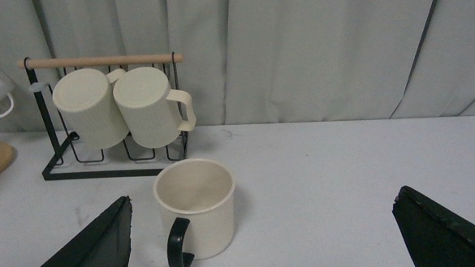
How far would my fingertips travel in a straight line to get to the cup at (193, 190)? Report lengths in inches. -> The cup at (193, 190) is 13.4in away.
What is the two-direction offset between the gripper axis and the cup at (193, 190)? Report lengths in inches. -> It's 1.9in left and 8.7in down.
